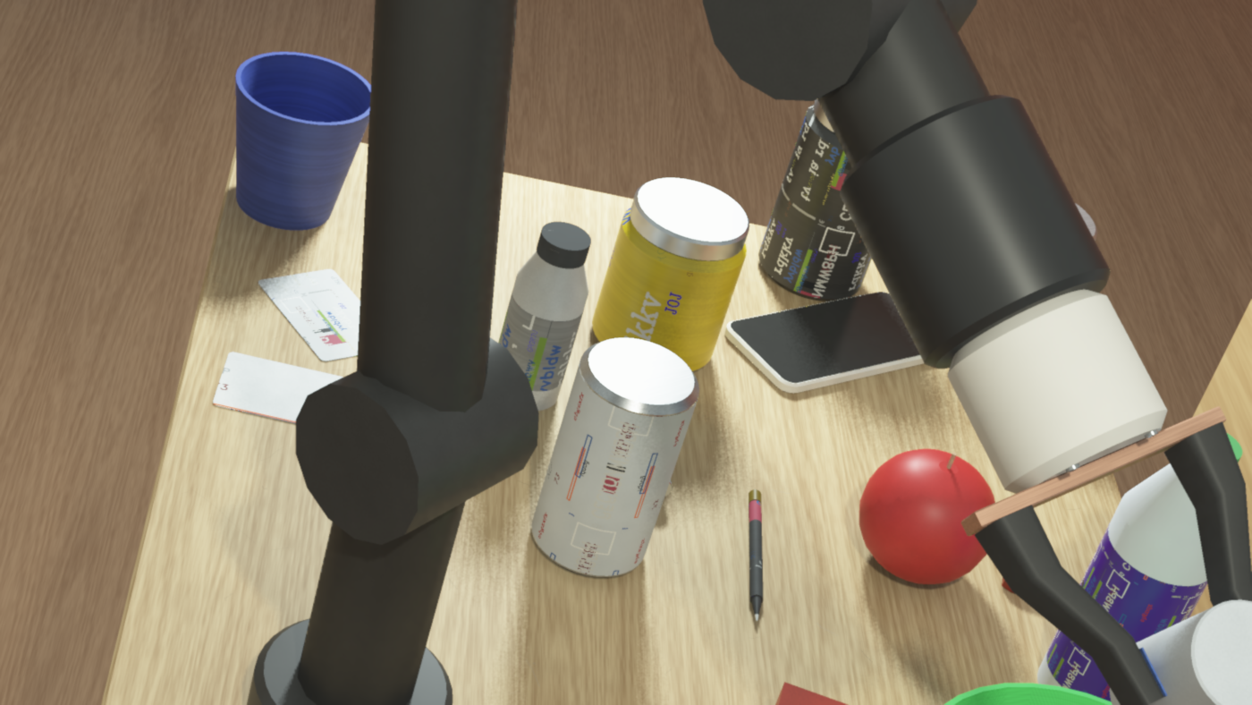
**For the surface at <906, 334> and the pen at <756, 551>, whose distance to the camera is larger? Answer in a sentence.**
Checking the surface at <906, 334> against the pen at <756, 551>, the farther from the camera turns out to be the surface at <906, 334>.

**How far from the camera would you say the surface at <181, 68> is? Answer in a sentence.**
The range from the camera to the surface at <181, 68> is 2.85 meters.

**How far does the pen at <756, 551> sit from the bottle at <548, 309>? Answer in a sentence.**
Between the bottle at <548, 309> and the pen at <756, 551>, the distance is 0.19 meters.

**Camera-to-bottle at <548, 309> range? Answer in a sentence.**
From the look of it, the bottle at <548, 309> is 1.28 meters from the camera.

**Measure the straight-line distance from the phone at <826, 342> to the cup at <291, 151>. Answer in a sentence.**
In the real scene, the phone at <826, 342> and the cup at <291, 151> are separated by 0.37 meters, point to point.

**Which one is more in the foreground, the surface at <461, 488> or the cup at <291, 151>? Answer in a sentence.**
Between the cup at <291, 151> and the surface at <461, 488>, the nearer to the camera turns out to be the surface at <461, 488>.

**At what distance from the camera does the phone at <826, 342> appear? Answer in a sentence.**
In camera coordinates, the phone at <826, 342> has a depth of 1.46 meters.

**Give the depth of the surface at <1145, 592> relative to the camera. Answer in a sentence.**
Seen from the camera, the surface at <1145, 592> lies at a depth of 1.16 meters.

